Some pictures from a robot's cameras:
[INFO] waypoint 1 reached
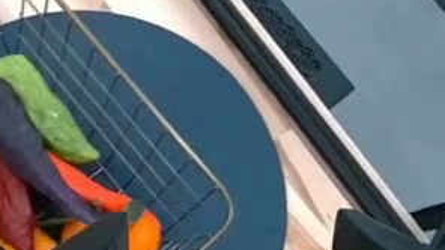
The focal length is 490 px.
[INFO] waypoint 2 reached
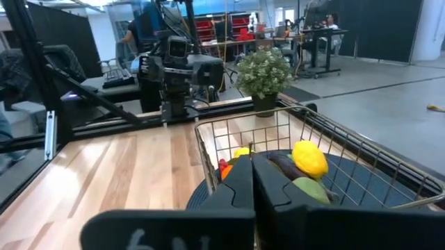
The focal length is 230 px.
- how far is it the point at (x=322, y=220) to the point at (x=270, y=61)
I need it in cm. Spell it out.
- sixty-six centimetres
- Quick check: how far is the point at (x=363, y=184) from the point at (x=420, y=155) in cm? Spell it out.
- two hundred ten centimetres
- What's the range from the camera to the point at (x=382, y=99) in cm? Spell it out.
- three hundred twenty-eight centimetres
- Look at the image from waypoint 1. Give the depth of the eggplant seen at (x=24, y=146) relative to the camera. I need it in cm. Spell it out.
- thirty-eight centimetres
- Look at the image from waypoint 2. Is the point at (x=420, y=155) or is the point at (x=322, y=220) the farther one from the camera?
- the point at (x=420, y=155)
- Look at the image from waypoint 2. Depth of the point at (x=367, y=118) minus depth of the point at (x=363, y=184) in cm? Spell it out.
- two hundred thirty-five centimetres
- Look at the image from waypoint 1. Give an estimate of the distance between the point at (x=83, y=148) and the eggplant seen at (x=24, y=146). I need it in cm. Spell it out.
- six centimetres
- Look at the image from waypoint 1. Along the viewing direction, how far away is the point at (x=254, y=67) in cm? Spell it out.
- fifty-five centimetres
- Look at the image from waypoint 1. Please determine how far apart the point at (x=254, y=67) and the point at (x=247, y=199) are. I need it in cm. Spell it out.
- fifteen centimetres
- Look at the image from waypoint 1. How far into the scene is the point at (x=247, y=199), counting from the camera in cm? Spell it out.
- forty-nine centimetres
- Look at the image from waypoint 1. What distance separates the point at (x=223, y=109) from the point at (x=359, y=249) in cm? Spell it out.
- forty-three centimetres
